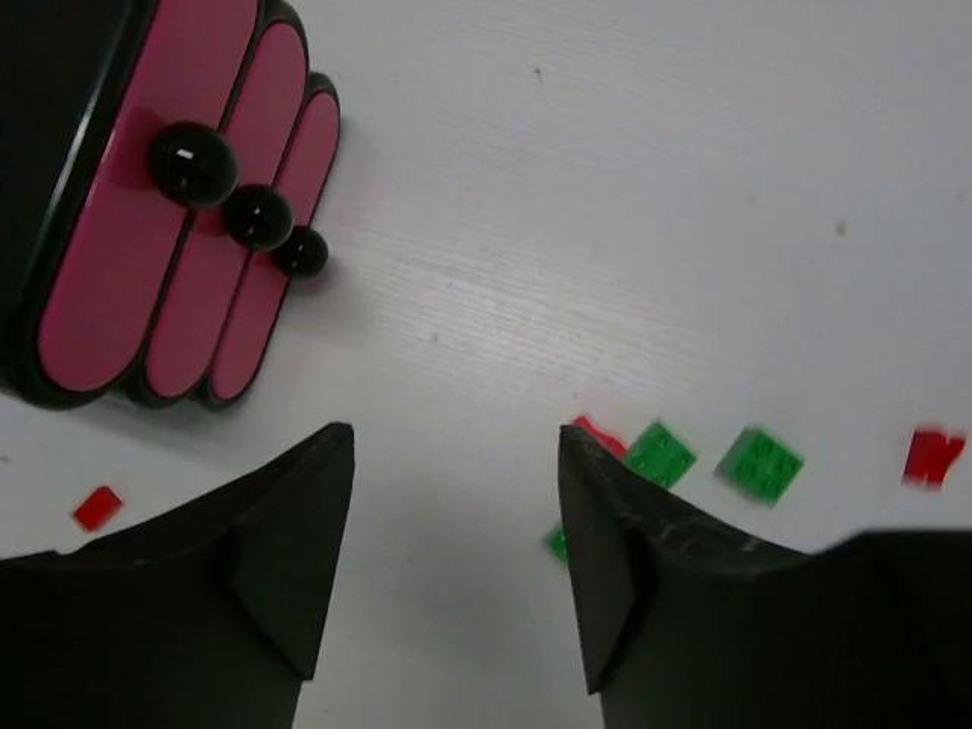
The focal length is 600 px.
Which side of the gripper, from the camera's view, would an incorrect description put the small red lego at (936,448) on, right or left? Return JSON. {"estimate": "left"}
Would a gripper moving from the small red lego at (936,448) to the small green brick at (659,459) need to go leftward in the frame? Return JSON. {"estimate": "yes"}
